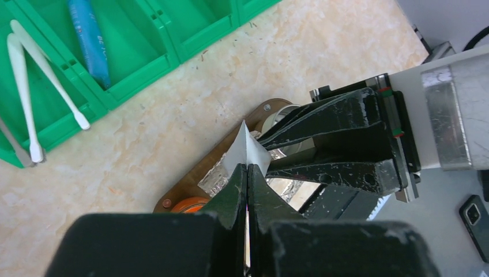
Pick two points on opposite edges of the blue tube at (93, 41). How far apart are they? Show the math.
Physical size ≈ 3.1 cm
Edges: (80, 46), (102, 39)
Apparent size = √((102 − 80)² + (46 − 39)²) = 23 px
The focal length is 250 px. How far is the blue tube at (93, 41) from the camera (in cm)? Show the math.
Depth = focal length × physical size / apparent size = 250 × 3.1 / 23 = 33.7 cm
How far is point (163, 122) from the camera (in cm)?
38.8
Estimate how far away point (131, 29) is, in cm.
37.9
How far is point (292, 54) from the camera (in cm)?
47.9
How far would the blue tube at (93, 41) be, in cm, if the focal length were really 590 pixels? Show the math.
Depth = focal length × physical size / apparent size = 590 × 3.1 / 23 = 79.5 cm
